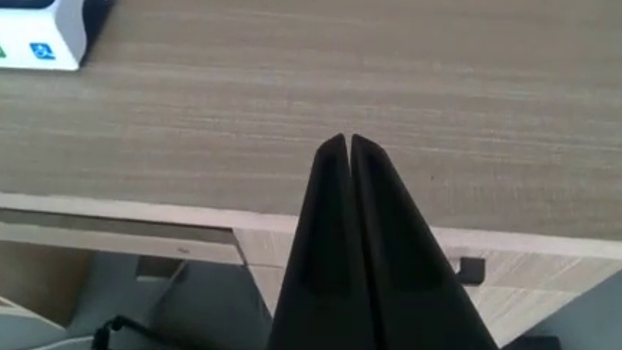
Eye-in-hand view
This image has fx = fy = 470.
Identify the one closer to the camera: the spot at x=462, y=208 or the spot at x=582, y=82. the spot at x=462, y=208
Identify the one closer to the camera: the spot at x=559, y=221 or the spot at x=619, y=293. the spot at x=559, y=221
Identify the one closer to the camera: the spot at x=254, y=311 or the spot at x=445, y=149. the spot at x=445, y=149
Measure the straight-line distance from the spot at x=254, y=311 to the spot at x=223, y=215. 699 mm
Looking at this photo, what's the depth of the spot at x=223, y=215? 361 mm
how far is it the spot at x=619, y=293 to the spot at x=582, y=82 809 mm
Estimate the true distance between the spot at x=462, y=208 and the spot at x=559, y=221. 70 mm
